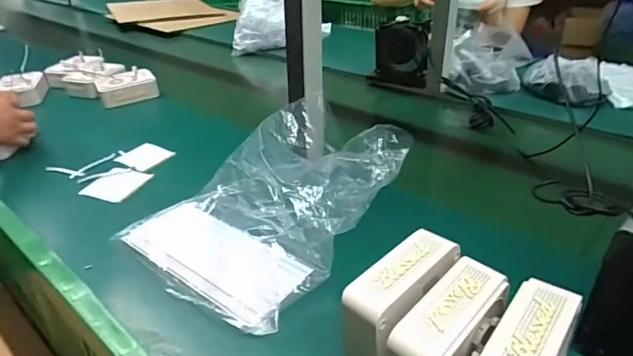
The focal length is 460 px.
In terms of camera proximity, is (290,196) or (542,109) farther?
(542,109)

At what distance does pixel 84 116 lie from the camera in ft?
3.320

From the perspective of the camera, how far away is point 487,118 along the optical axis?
88.0cm

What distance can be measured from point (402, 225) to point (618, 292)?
749 millimetres

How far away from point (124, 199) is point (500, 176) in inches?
26.51

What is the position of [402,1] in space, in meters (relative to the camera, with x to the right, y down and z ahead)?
(0.277, -0.564, 1.472)

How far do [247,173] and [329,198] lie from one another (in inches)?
5.53

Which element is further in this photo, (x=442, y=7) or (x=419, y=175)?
(x=419, y=175)

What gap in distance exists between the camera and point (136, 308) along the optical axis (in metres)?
0.529

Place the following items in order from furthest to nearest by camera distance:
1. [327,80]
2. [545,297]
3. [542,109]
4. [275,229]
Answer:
[327,80], [542,109], [275,229], [545,297]

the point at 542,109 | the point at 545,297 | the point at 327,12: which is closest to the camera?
the point at 545,297

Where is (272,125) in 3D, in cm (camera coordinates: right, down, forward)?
(-6.3, -7.5, 65.6)

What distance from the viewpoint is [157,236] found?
0.600 meters

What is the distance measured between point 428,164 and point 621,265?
0.699m

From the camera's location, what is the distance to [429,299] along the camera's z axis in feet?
1.235

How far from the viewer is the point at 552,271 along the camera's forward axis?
78.5 centimetres

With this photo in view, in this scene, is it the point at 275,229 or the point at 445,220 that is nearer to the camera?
the point at 275,229

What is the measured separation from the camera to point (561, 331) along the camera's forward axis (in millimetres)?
347

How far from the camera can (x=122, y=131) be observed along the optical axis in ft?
3.229

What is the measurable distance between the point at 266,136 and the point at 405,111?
0.554m

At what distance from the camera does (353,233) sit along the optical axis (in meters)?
1.224

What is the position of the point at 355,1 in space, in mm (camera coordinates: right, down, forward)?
(141, -630, 1643)

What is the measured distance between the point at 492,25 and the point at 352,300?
1184 millimetres
